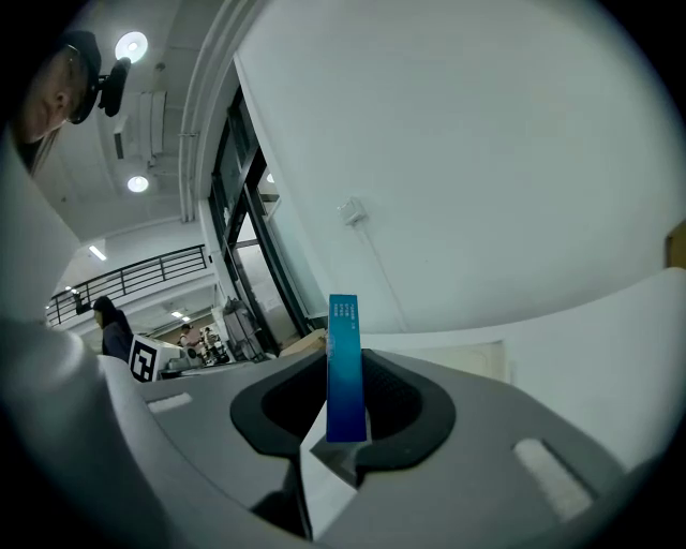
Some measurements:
[request] checking depth order, pixel (209, 350) or pixel (373, 174) nearer the camera?
[reply] That's pixel (373, 174).
[request] checking depth order, pixel (223, 163) or pixel (435, 266) nearer the camera?
[reply] That's pixel (435, 266).
[request] checking depth order, pixel (274, 281) or pixel (492, 297) nearer the camera?
[reply] That's pixel (492, 297).
[request] Determine the distance from pixel (274, 281) to pixel (431, 275).
[reply] Close to 66.2 inches.
[request] From pixel (435, 266), how far is pixel (223, 163)?
[reply] About 171.7 inches.
[request] Along the viewing direction, how far away is pixel (431, 275)?
[reply] Looks like 19.7 inches.
[request] How much is the distance from pixel (373, 174) to pixel (492, 297)?
[reply] The distance is about 22.3 inches.
